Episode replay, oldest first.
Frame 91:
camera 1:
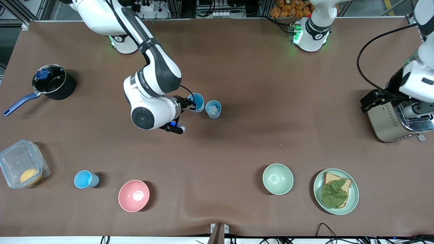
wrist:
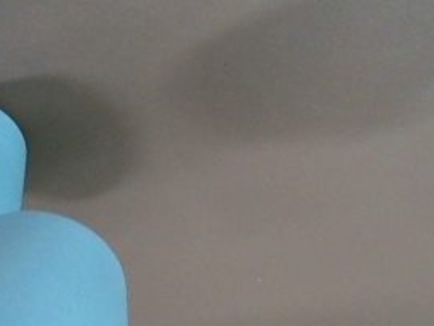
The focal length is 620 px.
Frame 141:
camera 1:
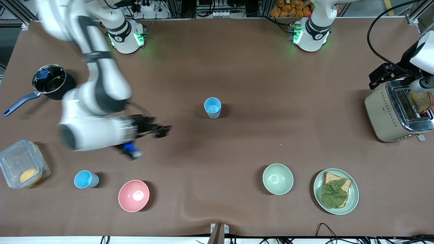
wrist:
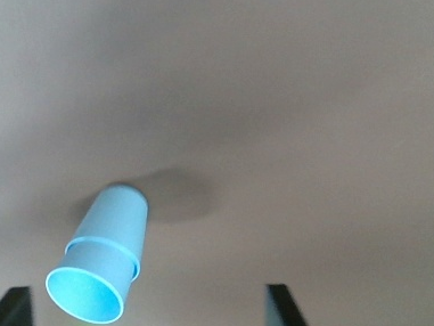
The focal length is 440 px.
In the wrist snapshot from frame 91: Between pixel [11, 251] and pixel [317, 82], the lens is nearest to pixel [11, 251].
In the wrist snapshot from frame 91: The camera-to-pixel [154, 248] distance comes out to thirty-seven centimetres.
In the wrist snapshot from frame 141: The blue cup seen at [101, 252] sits forty centimetres from the camera.
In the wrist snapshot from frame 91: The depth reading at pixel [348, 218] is thirty-five centimetres.
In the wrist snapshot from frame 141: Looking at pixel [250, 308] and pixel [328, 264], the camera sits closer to pixel [328, 264].
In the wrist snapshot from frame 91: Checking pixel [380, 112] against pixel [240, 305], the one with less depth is pixel [380, 112].
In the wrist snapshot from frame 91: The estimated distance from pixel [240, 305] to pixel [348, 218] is ten centimetres.
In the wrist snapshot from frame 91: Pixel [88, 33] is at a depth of twenty-eight centimetres.
